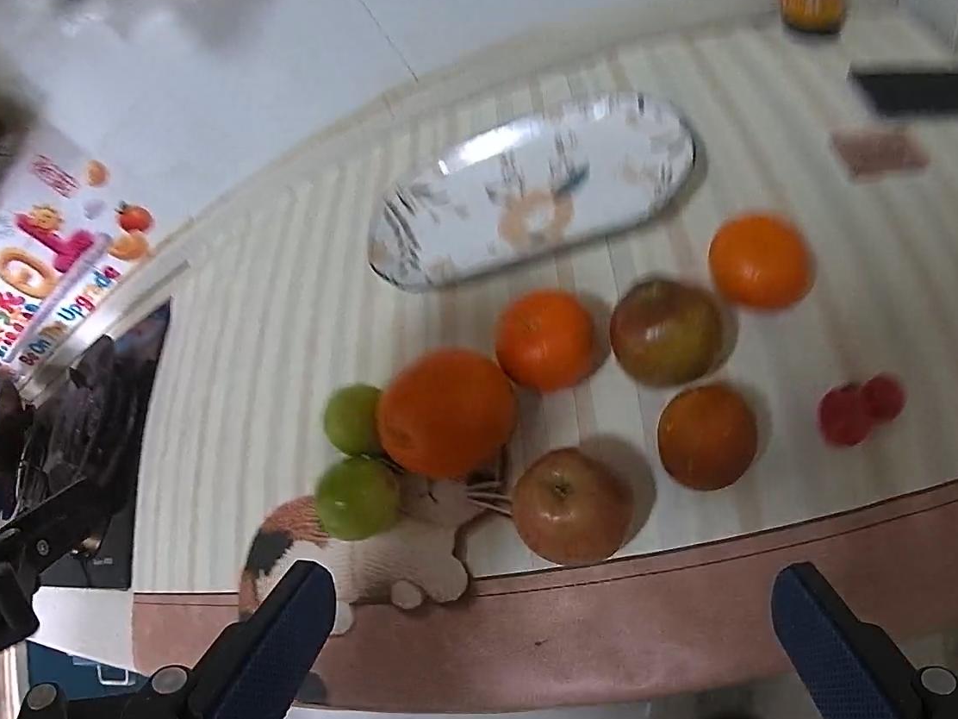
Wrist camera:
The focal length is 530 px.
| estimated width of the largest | 8.4cm |
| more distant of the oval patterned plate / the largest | the oval patterned plate |
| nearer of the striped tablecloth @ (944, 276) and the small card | the striped tablecloth |
